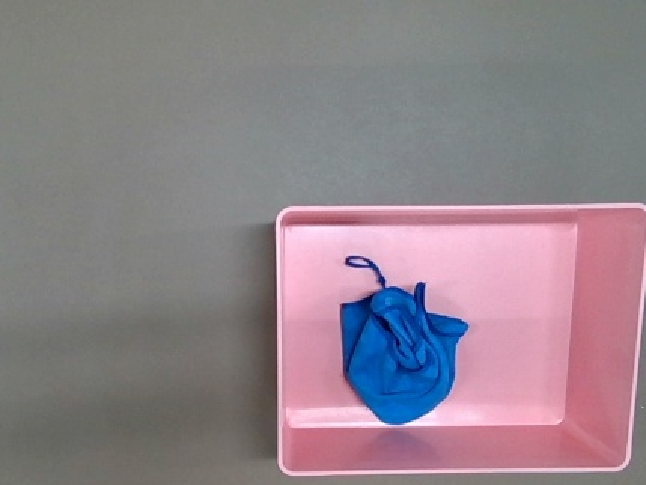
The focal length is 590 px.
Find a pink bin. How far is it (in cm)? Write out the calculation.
Position in the image: (545, 280)
Endpoints: (277, 342), (638, 337)
Size in pixels = √((638 - 277)² + (342 - 337)²) = 361 px
Real size ≈ 33.0 cm
Distance from the camera = focal length × real size / size in pixels = 590 × 33.0 / 361 = 53.9 cm
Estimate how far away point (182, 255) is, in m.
0.59
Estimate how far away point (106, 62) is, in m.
0.56
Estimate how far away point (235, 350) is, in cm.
60.9
